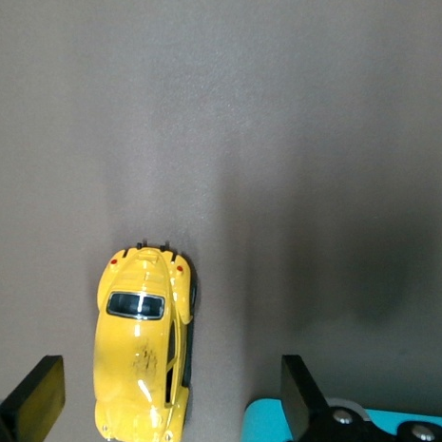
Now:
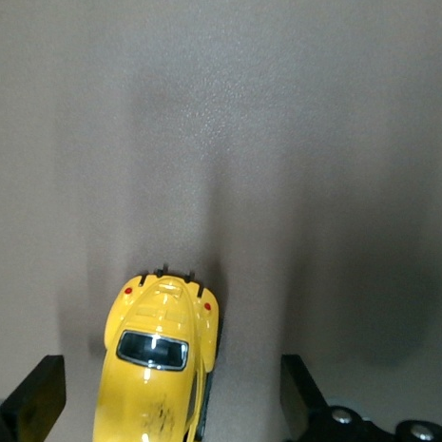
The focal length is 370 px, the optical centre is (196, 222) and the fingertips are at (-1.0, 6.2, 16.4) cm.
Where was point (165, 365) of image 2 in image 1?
[145, 316]
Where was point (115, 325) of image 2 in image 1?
[105, 289]
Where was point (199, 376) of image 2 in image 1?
[176, 325]
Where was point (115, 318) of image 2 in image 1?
[105, 284]
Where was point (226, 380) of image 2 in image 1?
[206, 332]
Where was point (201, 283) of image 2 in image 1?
[174, 251]
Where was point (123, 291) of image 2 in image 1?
[110, 262]
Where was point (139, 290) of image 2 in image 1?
[123, 260]
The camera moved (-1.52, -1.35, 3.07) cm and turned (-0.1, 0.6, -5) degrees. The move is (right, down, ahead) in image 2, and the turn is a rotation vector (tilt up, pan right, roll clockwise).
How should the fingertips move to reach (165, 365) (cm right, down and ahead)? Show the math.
Same point in image 1: (145, 316)
Lens distortion: small
Without the rotation = (145, 316) rotated by (0.1, -0.6, 5) degrees = (133, 310)
Disparity in y = 310 - 365 = -55 px
Pixels from centre = 310 - 222 = 88 px
Depth = (focal length · move down - pixels from centre · move ahead) / disparity = (370 · (-1.35) - 88 · 3.07) / (-55) = (-499.5 - 270.16) / (-55) = -769.66 / (-55) = 14.0 cm
Right of the camera = (x - centre x) · depth / focal length = (165 - 196) · 14.0 / 370 = -1.2 cm
Down from the camera = (y - centre y) · depth / focal length = (365 - 222) · 14.0 / 370 = 5.4 cm
From the fingertips = (right, down, depth) - fingertips = (-1.2, 5.4, 14.0) - (-1.0, 6.2, 16.4) = (-0.2, -0.8, -2.4) cm
Between the fingers? yes
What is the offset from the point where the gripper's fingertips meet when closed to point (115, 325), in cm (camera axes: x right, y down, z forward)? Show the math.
Same point in image 1: (105, 289)
Lens distortion: small
Without the rotation = (105, 289) rotated by (0.1, -0.6, 5) degrees = (95, 280)
Disparity in y = 280 - 325 = -45 px
Pixels from centre = 280 - 222 = 58 px
Depth = (focal length · move down - pixels from centre · move ahead) / disparity = (370 · (-1.35) - 58 · 3.07) / (-45) = (-499.5 - 178.06) / (-45) = -677.56 / (-45) = 15.1 cm
Right of the camera = (x - centre x) · depth / focal length = (115 - 196) · 15.1 / 370 = -3.3 cm
Down from the camera = (y - centre y) · depth / focal length = (325 - 222) · 15.1 / 370 = 4.2 cm
From the fingertips = (right, down, depth) - fingertips = (-3.3, 4.2, 15.1) - (-1.0, 6.2, 16.4) = (-2.3, -2.0, -1.3) cm
Between the fingers? no
